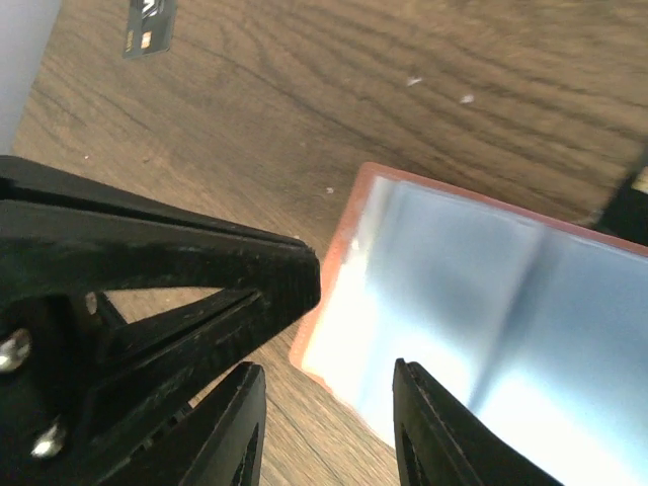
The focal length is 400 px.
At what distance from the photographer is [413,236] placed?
0.157 metres

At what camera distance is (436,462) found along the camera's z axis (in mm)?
65

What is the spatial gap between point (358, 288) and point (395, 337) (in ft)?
0.085

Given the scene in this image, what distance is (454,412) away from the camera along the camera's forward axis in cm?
6.6

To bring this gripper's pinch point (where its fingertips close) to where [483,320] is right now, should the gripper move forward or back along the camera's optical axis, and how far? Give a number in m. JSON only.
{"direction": "forward", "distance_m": 0.046}

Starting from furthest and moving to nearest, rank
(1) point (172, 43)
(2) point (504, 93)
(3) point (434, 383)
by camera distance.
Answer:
1. (1) point (172, 43)
2. (2) point (504, 93)
3. (3) point (434, 383)

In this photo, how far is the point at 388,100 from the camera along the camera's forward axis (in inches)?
7.20

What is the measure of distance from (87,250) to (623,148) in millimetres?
164

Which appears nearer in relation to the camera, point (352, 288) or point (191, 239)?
point (191, 239)

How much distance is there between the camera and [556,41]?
149 millimetres

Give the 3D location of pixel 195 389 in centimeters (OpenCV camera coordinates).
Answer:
(-2.9, 3.4, 9.2)

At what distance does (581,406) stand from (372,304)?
0.080m

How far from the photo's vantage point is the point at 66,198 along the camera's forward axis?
0.080 meters

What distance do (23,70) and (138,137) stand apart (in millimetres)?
221

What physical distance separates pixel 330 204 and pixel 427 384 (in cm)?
12.7

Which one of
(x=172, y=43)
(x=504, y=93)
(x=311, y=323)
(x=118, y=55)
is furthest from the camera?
(x=118, y=55)

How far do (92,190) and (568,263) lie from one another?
144 mm

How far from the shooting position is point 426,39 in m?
0.176

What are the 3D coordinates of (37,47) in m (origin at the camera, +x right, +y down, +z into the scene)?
(-0.274, -0.189, 0.377)

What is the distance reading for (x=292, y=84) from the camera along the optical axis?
0.697 ft

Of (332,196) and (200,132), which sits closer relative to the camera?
(332,196)

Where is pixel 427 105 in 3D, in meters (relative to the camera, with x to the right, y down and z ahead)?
(0.047, -0.060, 0.173)

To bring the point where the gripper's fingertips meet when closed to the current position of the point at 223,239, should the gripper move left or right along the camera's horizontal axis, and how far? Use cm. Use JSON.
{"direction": "left", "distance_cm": 2.3}

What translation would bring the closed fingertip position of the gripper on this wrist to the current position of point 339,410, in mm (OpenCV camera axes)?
(7, 44, 89)

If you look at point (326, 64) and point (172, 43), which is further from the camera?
point (172, 43)

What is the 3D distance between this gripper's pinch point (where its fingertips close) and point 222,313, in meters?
0.032

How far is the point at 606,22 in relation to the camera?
142 mm
